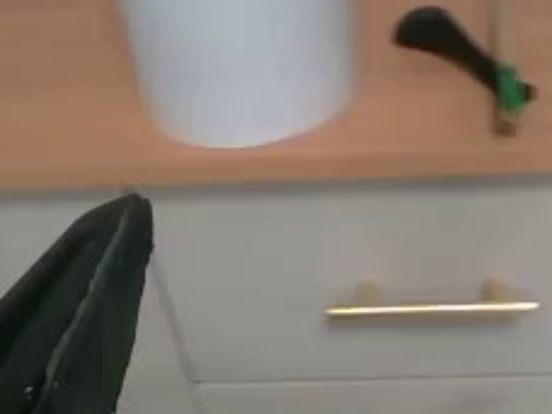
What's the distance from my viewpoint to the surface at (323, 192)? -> 17.9 inches
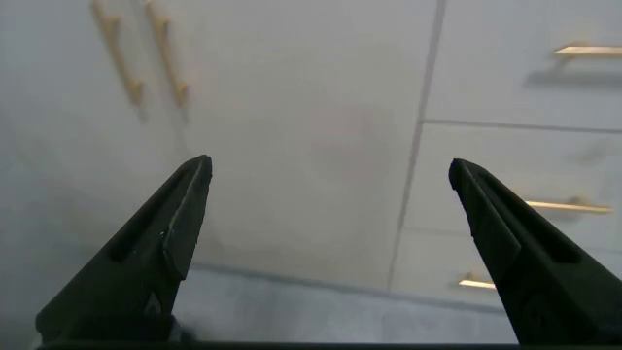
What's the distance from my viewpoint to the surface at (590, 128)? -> 14.1 inches
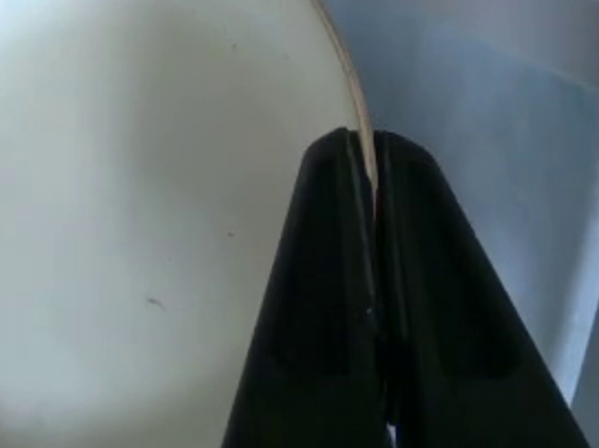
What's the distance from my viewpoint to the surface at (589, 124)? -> 32.6 inches
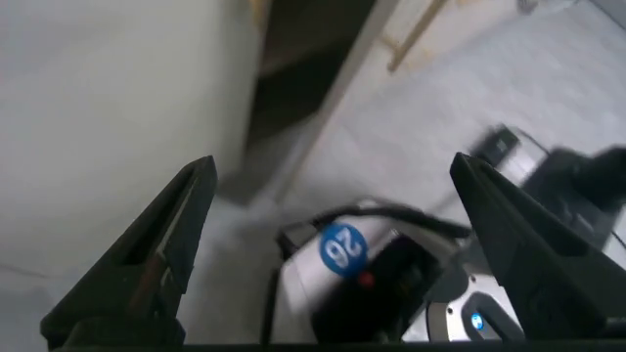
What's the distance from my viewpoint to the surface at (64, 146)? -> 13.2 inches
